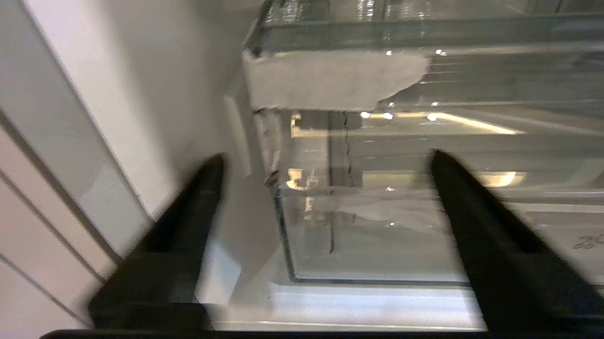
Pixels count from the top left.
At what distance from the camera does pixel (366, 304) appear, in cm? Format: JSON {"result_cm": 17.3}
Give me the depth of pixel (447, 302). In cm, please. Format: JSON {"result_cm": 17.2}
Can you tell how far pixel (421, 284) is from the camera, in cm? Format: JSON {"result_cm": 17.3}
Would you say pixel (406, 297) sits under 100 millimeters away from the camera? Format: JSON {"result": false}
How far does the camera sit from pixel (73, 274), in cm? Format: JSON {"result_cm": 21.7}
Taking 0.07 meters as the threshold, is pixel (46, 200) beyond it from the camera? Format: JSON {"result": true}
